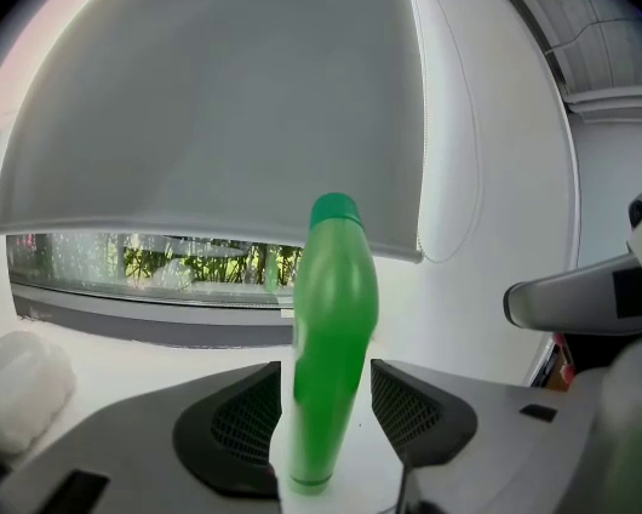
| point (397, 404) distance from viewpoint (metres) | 0.062 |
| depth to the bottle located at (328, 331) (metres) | 0.067 |
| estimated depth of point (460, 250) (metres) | 0.209 |
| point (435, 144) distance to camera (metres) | 0.242 |
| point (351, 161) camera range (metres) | 0.215 |
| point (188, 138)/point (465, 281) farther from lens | point (465, 281) |
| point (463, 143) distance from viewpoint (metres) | 0.197 |
